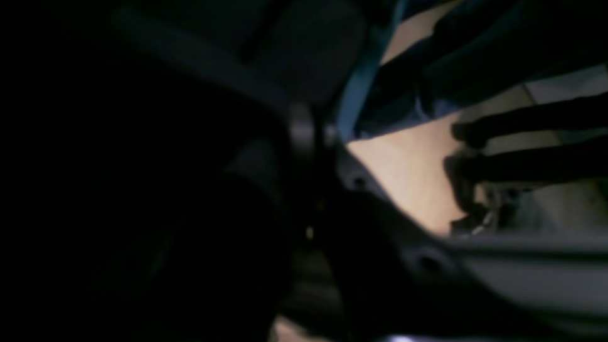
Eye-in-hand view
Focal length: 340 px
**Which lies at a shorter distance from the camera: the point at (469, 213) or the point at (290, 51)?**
the point at (290, 51)

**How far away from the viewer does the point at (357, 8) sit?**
about 9.7 inches

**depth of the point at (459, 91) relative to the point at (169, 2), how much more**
about 28.5 inches

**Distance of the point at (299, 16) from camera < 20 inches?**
yes

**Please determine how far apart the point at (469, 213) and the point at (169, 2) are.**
about 76.6 inches

